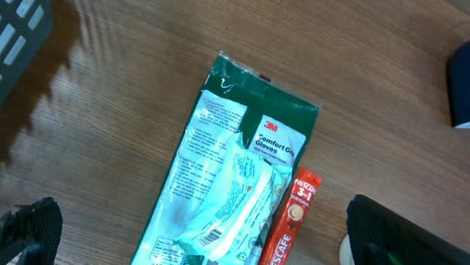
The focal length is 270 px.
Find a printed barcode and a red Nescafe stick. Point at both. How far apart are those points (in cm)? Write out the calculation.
Printed barcode: at (214, 235), depth ≈ 24.0 cm
Red Nescafe stick: at (306, 183), depth ≈ 30.2 cm
Offset in the image plane ≈ 11.1 cm
Depth offset = 30.2 − 24.0 = 6.2 cm
Straight-line distance = √(offset in the image plane² + depth offset²) = √(11.1² + 6.2²) = 12.7 cm
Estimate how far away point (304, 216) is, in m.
0.307
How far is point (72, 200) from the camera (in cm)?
26.1
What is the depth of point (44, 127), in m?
0.266
